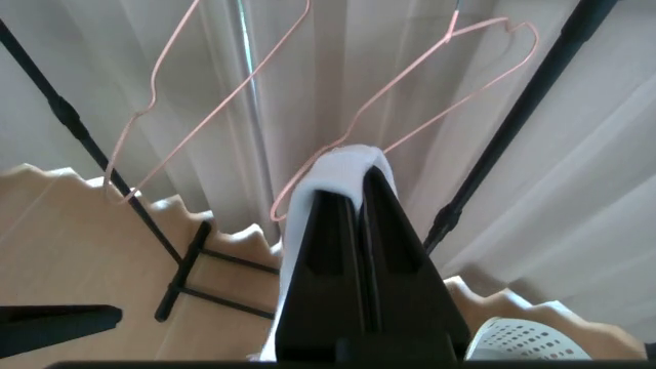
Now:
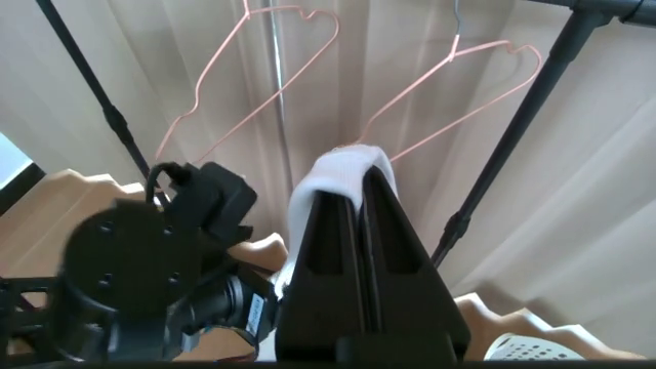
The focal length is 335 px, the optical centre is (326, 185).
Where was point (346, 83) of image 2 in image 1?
[325, 66]
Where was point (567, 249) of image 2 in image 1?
[552, 232]
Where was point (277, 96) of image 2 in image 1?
[248, 83]
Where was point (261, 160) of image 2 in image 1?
[236, 150]
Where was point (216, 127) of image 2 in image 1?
[184, 117]
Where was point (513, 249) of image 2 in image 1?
[497, 233]
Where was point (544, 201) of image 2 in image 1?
[532, 186]
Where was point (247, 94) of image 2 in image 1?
[216, 78]
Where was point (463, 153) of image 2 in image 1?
[450, 139]
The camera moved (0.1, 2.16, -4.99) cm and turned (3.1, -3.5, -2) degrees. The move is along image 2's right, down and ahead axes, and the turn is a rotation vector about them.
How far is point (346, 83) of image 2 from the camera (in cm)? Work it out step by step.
Same point in image 1: (325, 66)
Lens distortion: small
With the camera's turn undone = (325, 66) rotated by (-3.1, 3.5, 2) degrees = (349, 86)
Shift in x = 349 − 346 = 3 px, too small to triangulate
Depth ≈ 67.8 cm
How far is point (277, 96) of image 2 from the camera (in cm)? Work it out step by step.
Same point in image 1: (248, 83)
Lens distortion: small
With the camera's turn undone = (248, 83) rotated by (-3.1, 3.5, 2) degrees = (273, 101)
Shift in y = 101 − 96 = 5 px, too small to triangulate
Depth ≈ 72.8 cm
